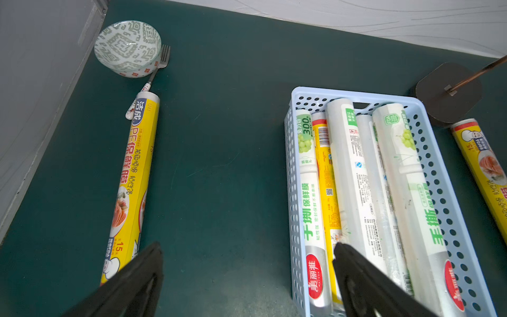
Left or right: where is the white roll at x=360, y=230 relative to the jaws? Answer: Right.
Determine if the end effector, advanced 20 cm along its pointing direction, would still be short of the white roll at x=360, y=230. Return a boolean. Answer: False
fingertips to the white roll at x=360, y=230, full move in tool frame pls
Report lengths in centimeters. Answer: 15.2 cm right, 11.4 cm down and 11.3 cm forward.
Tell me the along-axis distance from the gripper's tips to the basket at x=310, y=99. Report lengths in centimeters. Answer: 27.4 cm.
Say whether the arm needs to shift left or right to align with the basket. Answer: Right.
